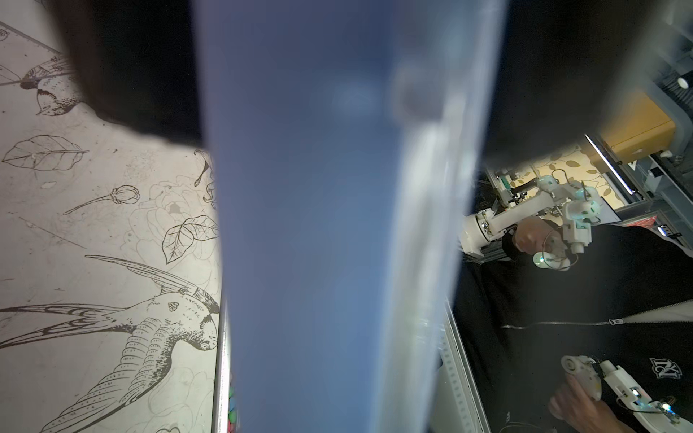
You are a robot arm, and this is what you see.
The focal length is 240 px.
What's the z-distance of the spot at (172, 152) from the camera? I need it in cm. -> 28.4 cm
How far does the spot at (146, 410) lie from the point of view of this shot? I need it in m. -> 0.187 m
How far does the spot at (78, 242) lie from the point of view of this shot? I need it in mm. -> 198 mm
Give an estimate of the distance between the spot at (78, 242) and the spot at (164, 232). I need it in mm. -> 60 mm
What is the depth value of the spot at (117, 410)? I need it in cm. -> 17.7 cm
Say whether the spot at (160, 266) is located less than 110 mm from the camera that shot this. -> no
